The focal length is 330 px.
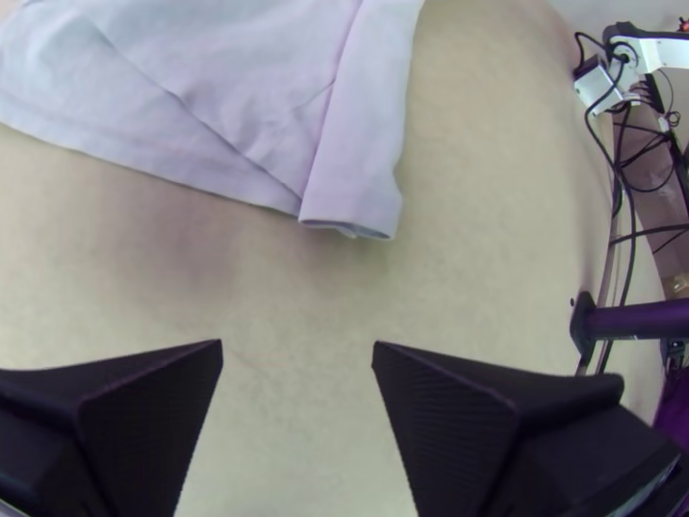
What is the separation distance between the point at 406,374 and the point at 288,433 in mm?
86

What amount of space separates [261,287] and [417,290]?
0.082m

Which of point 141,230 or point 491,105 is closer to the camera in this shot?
point 141,230

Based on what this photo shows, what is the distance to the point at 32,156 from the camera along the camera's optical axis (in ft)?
0.366

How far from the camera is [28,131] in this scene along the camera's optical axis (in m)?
0.111

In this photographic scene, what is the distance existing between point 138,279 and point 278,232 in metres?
0.069

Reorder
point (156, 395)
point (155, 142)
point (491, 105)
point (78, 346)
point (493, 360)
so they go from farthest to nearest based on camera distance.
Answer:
point (491, 105) > point (493, 360) > point (155, 142) > point (78, 346) > point (156, 395)

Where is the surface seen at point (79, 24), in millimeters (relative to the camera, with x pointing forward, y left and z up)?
(126, 170, 162)

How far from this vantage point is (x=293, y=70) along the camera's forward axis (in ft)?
0.567

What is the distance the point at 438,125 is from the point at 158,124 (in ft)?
0.560

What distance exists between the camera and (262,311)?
0.477ft

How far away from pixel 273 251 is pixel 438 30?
0.245 m

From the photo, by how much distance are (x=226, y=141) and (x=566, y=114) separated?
36.4cm

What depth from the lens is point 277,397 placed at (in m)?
0.141

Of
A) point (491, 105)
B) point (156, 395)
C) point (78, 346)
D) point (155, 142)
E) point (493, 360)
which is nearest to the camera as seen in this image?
point (156, 395)

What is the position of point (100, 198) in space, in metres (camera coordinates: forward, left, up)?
(0.125, 0.114, 0.029)

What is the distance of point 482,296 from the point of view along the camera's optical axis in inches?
7.60

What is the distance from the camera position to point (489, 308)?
0.193m

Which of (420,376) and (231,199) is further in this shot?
(231,199)

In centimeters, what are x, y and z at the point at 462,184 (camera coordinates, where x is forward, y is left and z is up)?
(20.2, -7.7, 4.7)

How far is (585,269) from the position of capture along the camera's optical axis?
0.249 metres

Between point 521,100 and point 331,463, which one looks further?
point 521,100

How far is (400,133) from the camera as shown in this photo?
0.595 feet
